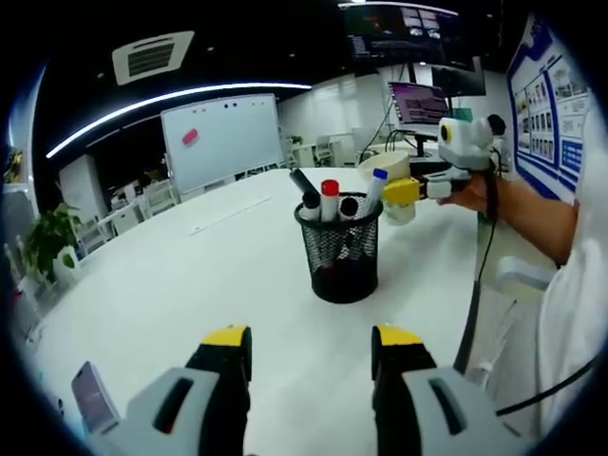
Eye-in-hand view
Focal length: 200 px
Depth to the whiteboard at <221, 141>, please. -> Approx. 1.193 m.
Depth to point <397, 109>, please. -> Approx. 0.684 m.
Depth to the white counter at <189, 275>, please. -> Approx. 0.299 m.
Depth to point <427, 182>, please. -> Approx. 0.209 m.
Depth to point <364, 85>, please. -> Approx. 3.871 m.
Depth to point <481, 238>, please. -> Approx. 1.511 m.
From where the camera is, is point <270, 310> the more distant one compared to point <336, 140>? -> No.
